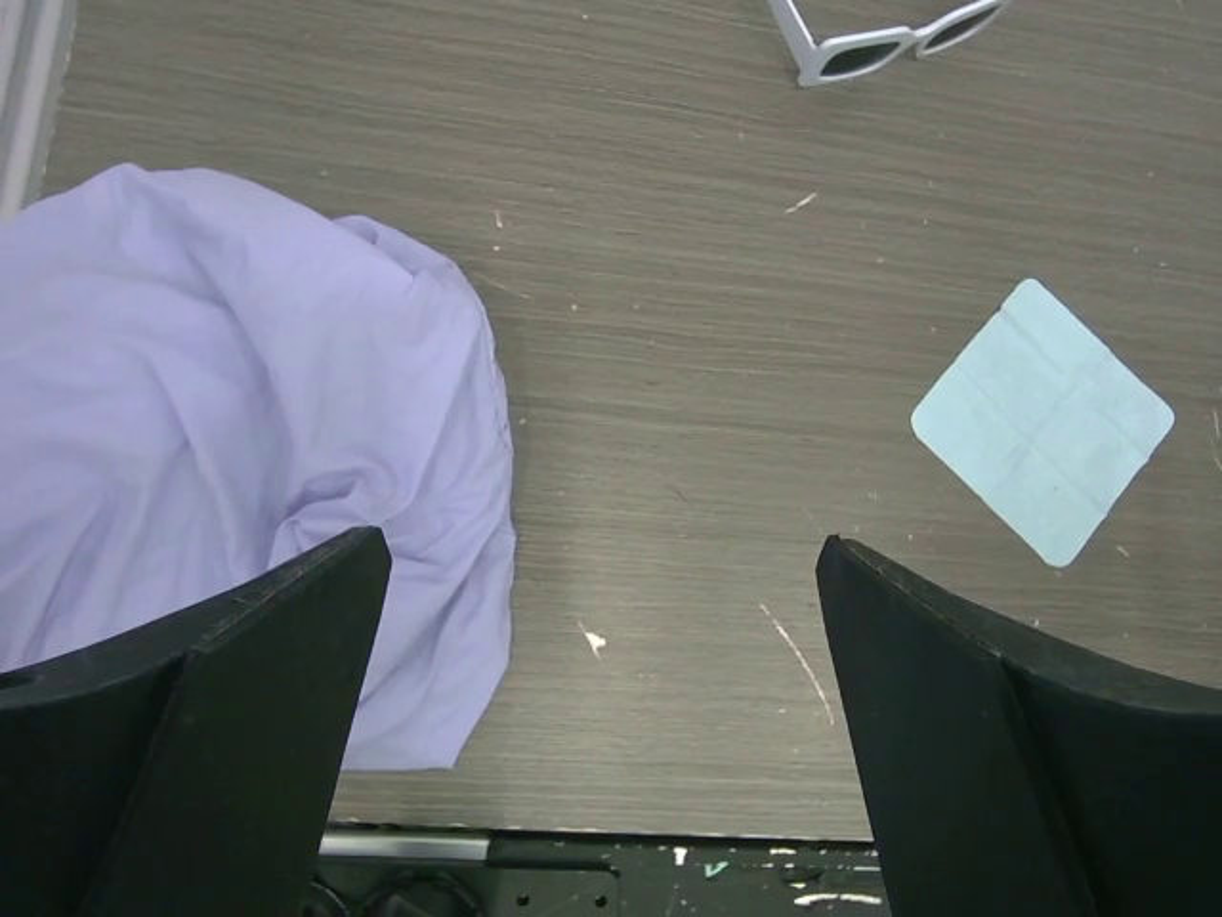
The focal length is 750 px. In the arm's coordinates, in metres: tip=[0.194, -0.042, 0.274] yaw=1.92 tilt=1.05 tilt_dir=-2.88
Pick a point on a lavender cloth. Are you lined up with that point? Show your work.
Lavender cloth: pixel (210, 421)
Where the gripper would land if lowered straight down: (532, 568)
Offset right in the image ≈ -0.149 m
Offset up in the image ≈ 0.063 m
Image right, in the arm's axes = (cos(yaw), sin(yaw)) = (cos(1.92), sin(1.92)) = (-0.342, 0.940)
Image up, in the arm's axes = (-sin(yaw), cos(yaw)) = (-0.940, -0.342)
Move = offset right * image right + offset up * image up = -0.149 * (-0.342, 0.940) + 0.063 * (-0.940, -0.342) = (-0.008, -0.162) m
New position = tip + move = (0.194, -0.042) + (-0.008, -0.162) = (0.186, -0.204) m
Distance to move = sqrt((-0.008)^2 + (-0.162)^2) = 0.162 m
Lined up (within 0.02 m)? 0.162 >= 0.02, so no
